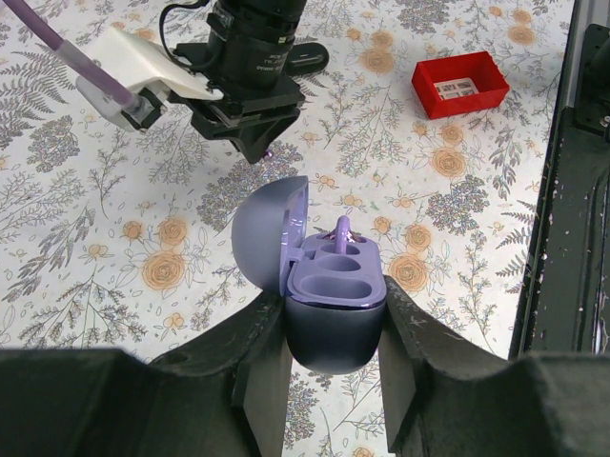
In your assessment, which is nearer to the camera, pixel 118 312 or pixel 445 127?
pixel 118 312

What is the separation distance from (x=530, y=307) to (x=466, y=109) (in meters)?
0.25

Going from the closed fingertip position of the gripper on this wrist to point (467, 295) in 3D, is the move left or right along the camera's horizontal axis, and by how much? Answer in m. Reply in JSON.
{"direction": "right", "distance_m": 0.150}

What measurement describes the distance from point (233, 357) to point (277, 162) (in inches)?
15.58

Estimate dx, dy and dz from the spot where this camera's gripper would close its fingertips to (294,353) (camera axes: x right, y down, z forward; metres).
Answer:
(-0.014, 0.015, -0.032)

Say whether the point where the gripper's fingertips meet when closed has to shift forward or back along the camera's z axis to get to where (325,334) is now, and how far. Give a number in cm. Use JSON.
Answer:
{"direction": "back", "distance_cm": 4.2}

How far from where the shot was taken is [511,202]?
0.44 m

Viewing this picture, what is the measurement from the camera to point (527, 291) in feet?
1.29

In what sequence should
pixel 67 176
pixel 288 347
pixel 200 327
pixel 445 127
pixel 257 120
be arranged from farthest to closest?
pixel 445 127 → pixel 67 176 → pixel 200 327 → pixel 257 120 → pixel 288 347

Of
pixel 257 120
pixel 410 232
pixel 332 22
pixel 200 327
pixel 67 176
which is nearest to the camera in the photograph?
pixel 257 120

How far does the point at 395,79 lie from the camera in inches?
20.28

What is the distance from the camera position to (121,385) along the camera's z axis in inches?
1.53

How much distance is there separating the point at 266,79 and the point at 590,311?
0.38 meters

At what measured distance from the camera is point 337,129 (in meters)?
0.48

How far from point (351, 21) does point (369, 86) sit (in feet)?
0.39

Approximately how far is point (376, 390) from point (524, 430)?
346 mm

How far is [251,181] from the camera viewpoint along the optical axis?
0.45m

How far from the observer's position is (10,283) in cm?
40.0

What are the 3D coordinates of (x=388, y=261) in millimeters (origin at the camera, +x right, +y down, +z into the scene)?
(85, 33, 408)

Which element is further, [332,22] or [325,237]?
[332,22]

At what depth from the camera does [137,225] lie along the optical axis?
1.396 ft

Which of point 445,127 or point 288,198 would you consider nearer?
point 288,198

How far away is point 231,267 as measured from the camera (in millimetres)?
406

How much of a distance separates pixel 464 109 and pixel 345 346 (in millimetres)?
454

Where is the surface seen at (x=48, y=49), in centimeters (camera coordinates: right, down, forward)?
(-31.2, -21.8, 52.7)

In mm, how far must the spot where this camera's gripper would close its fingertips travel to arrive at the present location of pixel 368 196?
302

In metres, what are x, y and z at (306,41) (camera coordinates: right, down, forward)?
(0.003, -0.246, 0.542)
